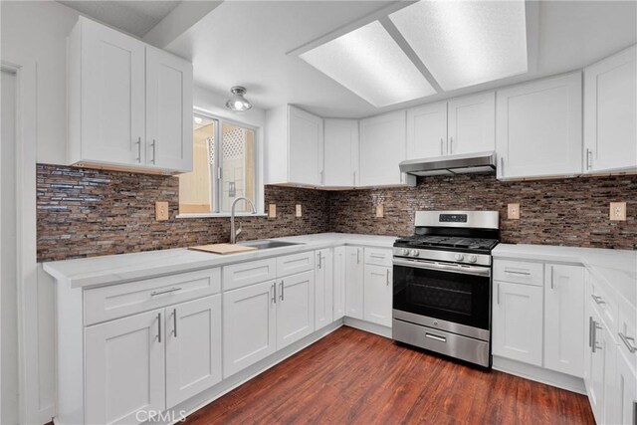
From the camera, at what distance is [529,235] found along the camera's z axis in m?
2.57

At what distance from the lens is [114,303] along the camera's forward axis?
143 cm

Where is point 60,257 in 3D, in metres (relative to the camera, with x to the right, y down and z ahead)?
(-1.46, 0.25, 1.71)

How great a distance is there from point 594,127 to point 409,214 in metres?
1.60

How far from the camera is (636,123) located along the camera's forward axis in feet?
5.87

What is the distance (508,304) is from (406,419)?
3.69 ft

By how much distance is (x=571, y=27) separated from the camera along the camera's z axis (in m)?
1.66

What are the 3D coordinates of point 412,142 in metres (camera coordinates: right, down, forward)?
(0.91, -0.68, 2.93)

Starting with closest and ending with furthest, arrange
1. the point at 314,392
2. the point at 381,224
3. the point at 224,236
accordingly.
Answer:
1. the point at 314,392
2. the point at 224,236
3. the point at 381,224

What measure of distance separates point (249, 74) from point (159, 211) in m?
1.20

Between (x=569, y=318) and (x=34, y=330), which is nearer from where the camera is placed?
(x=34, y=330)

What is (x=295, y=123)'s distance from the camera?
294 cm

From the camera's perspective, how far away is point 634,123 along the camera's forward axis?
1.80 metres

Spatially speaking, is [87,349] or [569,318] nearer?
[87,349]

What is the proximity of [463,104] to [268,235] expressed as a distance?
217 cm

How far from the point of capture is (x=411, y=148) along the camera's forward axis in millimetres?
2934

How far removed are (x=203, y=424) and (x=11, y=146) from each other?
1837mm

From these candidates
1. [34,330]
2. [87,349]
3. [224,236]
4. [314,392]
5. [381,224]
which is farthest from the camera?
[381,224]

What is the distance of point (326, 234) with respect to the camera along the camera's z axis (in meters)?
3.61

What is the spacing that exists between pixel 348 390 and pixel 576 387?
153cm

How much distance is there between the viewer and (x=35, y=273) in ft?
5.25

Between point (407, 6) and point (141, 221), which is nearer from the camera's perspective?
point (407, 6)

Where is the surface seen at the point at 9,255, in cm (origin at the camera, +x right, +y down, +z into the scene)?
(-164, 23, 160)
